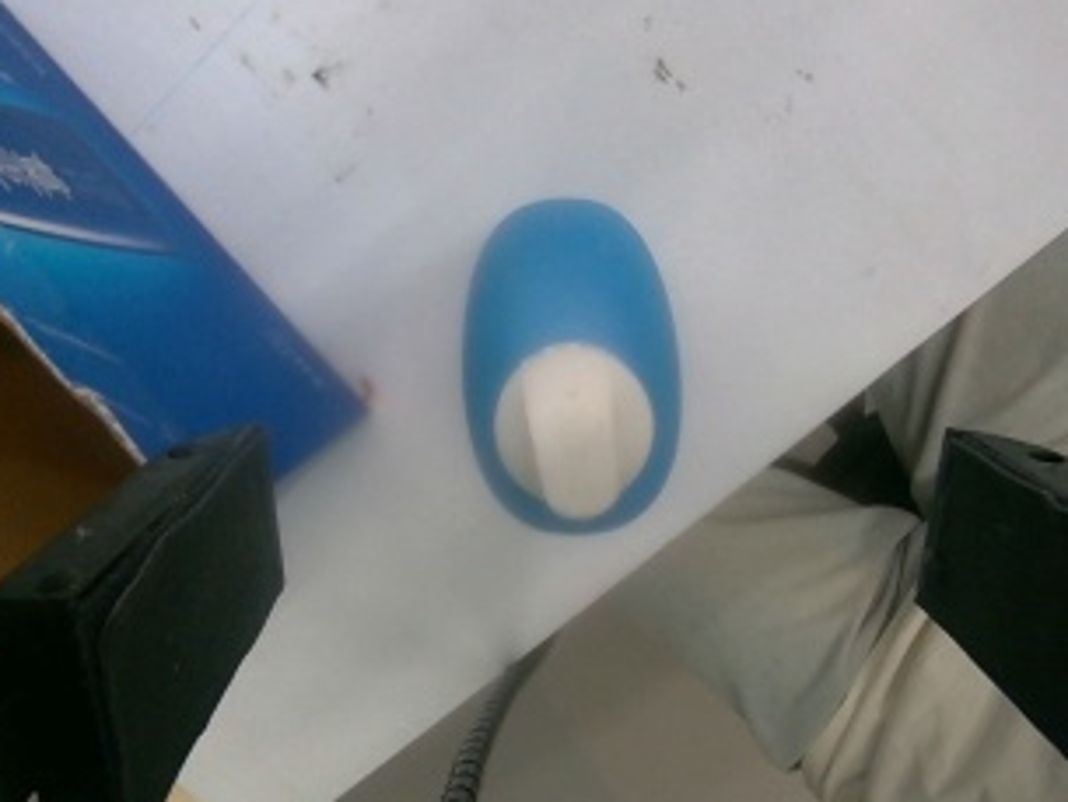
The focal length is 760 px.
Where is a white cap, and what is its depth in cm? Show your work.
Pixel: (576, 422)
Edge pixels: (519, 370), (630, 481)
Apparent span = √((630 − 519)² + (481 − 370)²) = 157 px
Real span ≈ 3.2 cm
Distance = focal length × real span / apparent span = 760 × 3.2 / 157 = 15.5 cm
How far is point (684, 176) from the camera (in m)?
0.327
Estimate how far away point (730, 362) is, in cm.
34.1
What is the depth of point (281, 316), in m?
0.338
